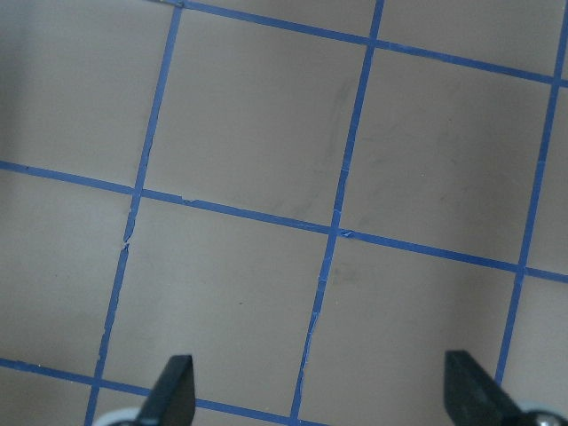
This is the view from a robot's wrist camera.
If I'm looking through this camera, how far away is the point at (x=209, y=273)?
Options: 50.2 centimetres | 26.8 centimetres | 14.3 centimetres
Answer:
50.2 centimetres
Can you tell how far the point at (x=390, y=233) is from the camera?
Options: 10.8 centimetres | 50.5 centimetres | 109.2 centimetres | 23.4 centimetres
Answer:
50.5 centimetres
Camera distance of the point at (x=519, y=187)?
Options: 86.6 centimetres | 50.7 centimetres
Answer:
50.7 centimetres
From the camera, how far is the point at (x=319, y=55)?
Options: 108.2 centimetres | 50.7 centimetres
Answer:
50.7 centimetres
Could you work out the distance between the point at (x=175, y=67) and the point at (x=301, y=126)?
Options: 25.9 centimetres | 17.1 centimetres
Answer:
17.1 centimetres
